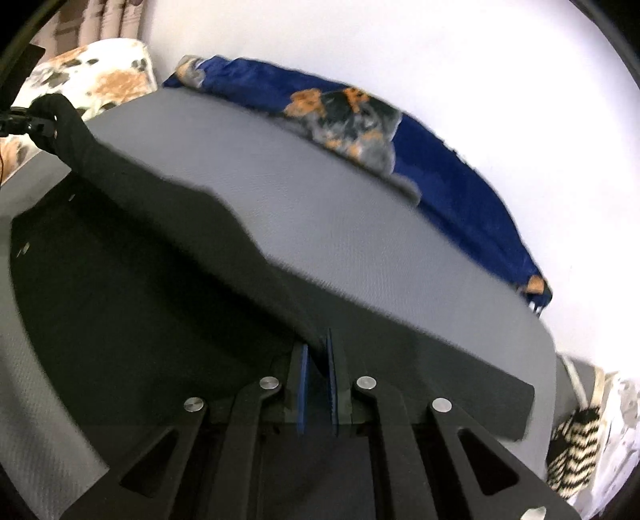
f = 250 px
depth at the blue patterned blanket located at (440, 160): 32 cm
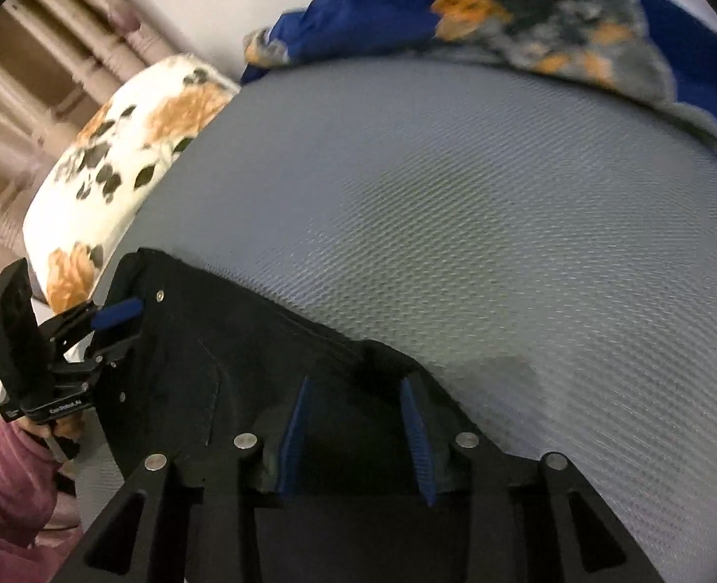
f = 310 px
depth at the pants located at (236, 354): 18 cm
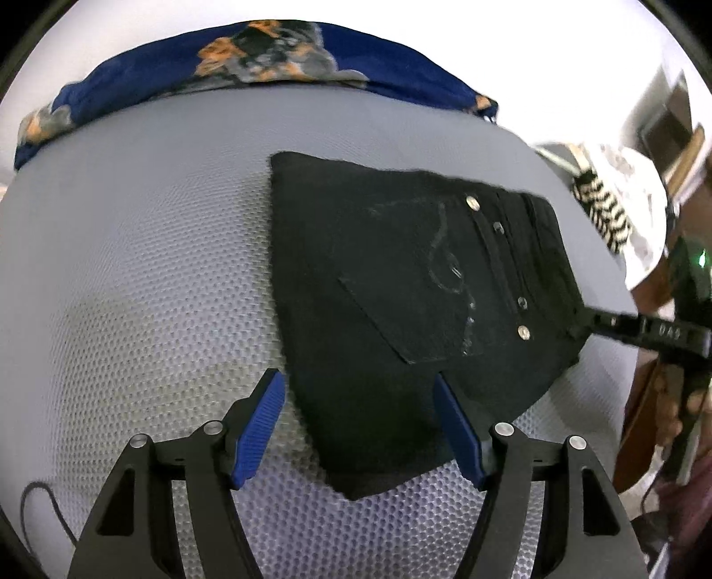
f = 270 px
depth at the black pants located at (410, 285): 17 cm
